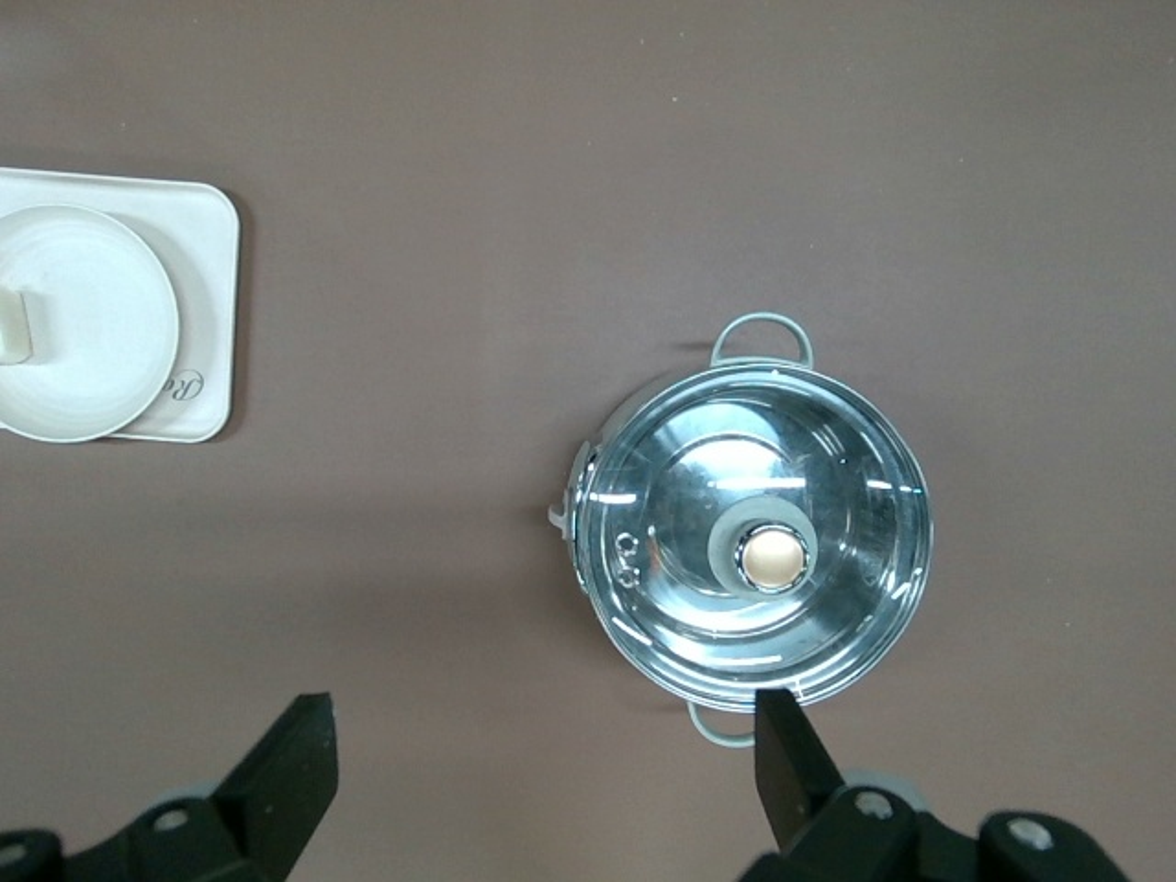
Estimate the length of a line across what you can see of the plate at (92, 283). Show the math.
Actual span: about 19.6 cm
Opposite edges: (90, 210), (90, 440)
Span in pixels = 440 - 210 = 230 px
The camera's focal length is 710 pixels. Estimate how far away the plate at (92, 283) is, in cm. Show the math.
Depth = focal length * actual span / span in pixels = 710 * 19.6 / 230 = 60.5 cm
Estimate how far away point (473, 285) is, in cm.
60.5
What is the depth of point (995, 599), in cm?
61.8
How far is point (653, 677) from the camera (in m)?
0.49
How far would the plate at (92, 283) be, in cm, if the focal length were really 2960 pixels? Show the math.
Depth = focal length * actual span / span in pixels = 2960 * 19.6 / 230 = 252.2 cm
